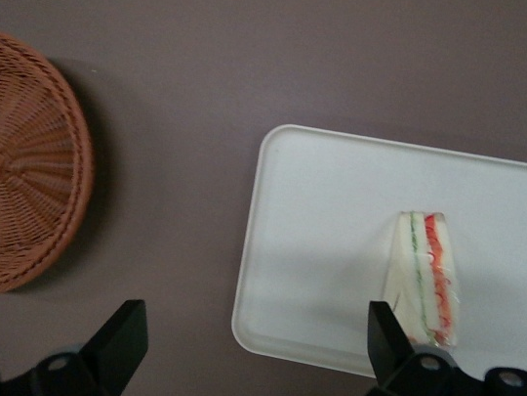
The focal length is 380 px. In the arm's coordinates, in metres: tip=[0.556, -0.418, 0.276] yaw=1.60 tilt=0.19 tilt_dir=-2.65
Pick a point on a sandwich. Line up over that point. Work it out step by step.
Sandwich: pixel (428, 277)
Where the gripper would land: (298, 230)
Offset right in the image ≈ 0.131 m
Offset up in the image ≈ -0.039 m
Image right, in the arm's axes = (cos(yaw), sin(yaw)) = (cos(1.60), sin(1.60)) = (-0.029, 1.000)
Image up, in the arm's axes = (-sin(yaw), cos(yaw)) = (-1.000, -0.029)
Move = offset right * image right + offset up * image up = 0.131 * (-0.029, 1.000) + (-0.039) * (-1.000, -0.029) = (0.035, 0.132) m
Target = tip + move = (0.556, -0.418) + (0.035, 0.132) = (0.591, -0.286) m
Length of the move = sqrt(0.035^2 + 0.132^2) = 0.137 m
Lined up already (within 0.02 m)? 0.137 >= 0.02, so no
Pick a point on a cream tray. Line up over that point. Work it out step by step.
Cream tray: pixel (316, 238)
Where the gripper would land: (298, 230)
Offset right in the image ≈ 0.022 m
Offset up in the image ≈ -0.009 m
Image right, in the arm's axes = (cos(yaw), sin(yaw)) = (cos(1.60), sin(1.60)) = (-0.029, 1.000)
Image up, in the arm's axes = (-sin(yaw), cos(yaw)) = (-1.000, -0.029)
Move = offset right * image right + offset up * image up = 0.022 * (-0.029, 1.000) + (-0.009) * (-1.000, -0.029) = (0.008, 0.022) m
Target = tip + move = (0.556, -0.418) + (0.008, 0.022) = (0.564, -0.396) m
Length of the move = sqrt(0.008^2 + 0.022^2) = 0.023 m
Lined up already (within 0.02 m)? 0.023 >= 0.02, so no
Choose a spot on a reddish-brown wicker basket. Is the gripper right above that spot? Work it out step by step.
Reddish-brown wicker basket: pixel (21, 198)
Where the gripper would land: (298, 230)
Offset right in the image ≈ -0.328 m
Offset up in the image ≈ 0.040 m
Image right, in the arm's axes = (cos(yaw), sin(yaw)) = (cos(1.60), sin(1.60)) = (-0.029, 1.000)
Image up, in the arm's axes = (-sin(yaw), cos(yaw)) = (-1.000, -0.029)
Move = offset right * image right + offset up * image up = -0.328 * (-0.029, 1.000) + 0.040 * (-1.000, -0.029) = (-0.030, -0.329) m
Target = tip + move = (0.556, -0.418) + (-0.030, -0.329) = (0.526, -0.747) m
Length of the move = sqrt((-0.030)^2 + (-0.329)^2) = 0.330 m
Lined up (within 0.02 m)? 0.330 >= 0.02, so no
